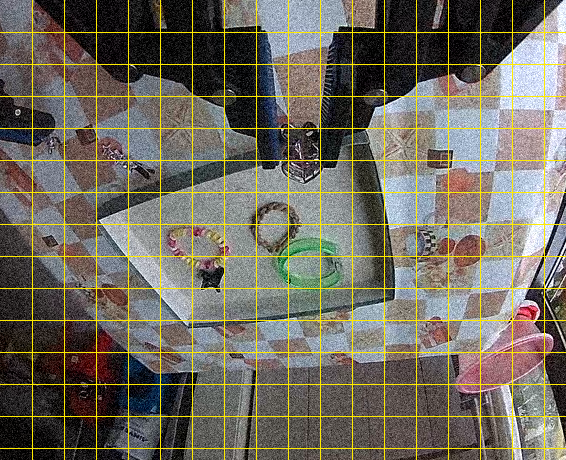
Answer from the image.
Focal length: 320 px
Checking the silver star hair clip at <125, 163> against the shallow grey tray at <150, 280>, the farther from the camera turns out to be the shallow grey tray.
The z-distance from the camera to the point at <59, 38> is 20.4 centimeters.
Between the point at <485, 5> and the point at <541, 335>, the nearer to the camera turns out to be the point at <485, 5>.
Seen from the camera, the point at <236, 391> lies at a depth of 141.3 centimeters.
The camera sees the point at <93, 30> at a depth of 5.2 centimeters.
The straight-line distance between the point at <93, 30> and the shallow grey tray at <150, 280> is 36.8 centimeters.
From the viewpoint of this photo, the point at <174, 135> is 27.7 centimeters away.
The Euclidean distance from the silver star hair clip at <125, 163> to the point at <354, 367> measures 152.3 centimeters.
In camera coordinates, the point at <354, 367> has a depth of 150.1 centimeters.
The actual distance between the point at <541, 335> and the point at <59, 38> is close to 123.4 centimeters.
